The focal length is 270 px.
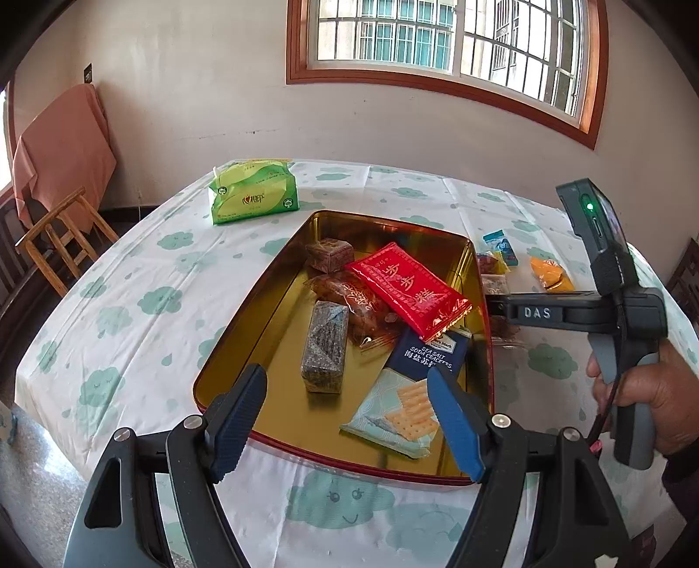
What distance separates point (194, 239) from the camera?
336 mm

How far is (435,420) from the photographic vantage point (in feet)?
0.520

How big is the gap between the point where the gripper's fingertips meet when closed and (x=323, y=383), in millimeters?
53

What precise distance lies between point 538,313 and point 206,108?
165.0cm

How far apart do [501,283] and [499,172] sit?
112.3 centimetres

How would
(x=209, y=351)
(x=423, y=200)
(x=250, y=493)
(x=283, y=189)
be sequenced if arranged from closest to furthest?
(x=250, y=493) → (x=209, y=351) → (x=283, y=189) → (x=423, y=200)

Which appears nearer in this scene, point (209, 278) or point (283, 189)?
point (209, 278)

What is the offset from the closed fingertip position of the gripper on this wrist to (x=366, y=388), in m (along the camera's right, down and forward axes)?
(0.014, 0.035, 0.068)

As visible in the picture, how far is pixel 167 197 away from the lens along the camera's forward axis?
1484 mm

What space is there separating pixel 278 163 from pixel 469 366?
14.98 inches

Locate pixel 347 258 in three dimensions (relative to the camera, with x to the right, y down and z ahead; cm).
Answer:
(-0.1, -3.8, 26.2)

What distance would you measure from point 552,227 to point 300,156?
115.5 cm

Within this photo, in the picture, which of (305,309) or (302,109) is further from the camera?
(302,109)

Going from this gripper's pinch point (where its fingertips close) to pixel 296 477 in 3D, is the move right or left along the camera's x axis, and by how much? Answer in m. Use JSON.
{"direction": "left", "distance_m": 0.033}

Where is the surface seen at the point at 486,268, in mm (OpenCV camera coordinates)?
(166, -33, 291)

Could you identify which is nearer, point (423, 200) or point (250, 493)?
point (250, 493)

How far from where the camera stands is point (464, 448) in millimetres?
72

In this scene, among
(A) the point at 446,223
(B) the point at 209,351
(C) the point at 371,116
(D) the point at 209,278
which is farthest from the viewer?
(C) the point at 371,116

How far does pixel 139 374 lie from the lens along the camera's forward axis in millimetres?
183

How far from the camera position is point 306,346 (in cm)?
17.5

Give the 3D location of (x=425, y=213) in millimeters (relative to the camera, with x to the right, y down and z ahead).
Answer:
(125, -134, 407)

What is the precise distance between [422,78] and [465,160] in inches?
16.95

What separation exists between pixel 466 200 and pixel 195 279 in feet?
1.573

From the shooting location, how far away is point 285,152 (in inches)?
46.95

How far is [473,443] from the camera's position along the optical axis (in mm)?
68

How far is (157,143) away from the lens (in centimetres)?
120.8

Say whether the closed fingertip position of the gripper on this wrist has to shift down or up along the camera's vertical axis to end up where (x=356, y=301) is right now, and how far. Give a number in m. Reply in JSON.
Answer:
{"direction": "up", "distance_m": 0.031}
